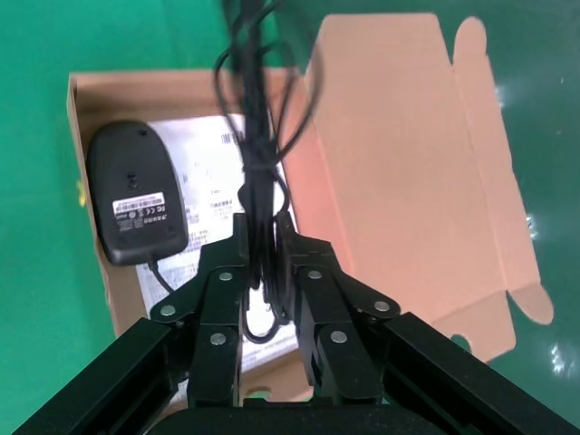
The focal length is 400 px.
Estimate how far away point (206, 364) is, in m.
0.081
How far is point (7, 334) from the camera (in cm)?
25.4
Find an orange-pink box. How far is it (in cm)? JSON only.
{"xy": [150, 82], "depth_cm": 27.6}
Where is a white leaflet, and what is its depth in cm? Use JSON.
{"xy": [215, 171], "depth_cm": 33.3}
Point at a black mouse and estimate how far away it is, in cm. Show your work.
Pixel: (135, 193)
Opposite edges: (120, 120), (148, 261)
Size in pixels = sqrt((148 - 120)**2 + (261 - 120)**2) = 144 px
Actual size ~ 10.0 cm
Distance from the camera = focal length * actual size / size in pixels = 400 * 10.0 / 144 = 27.8 cm
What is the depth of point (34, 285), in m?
0.266
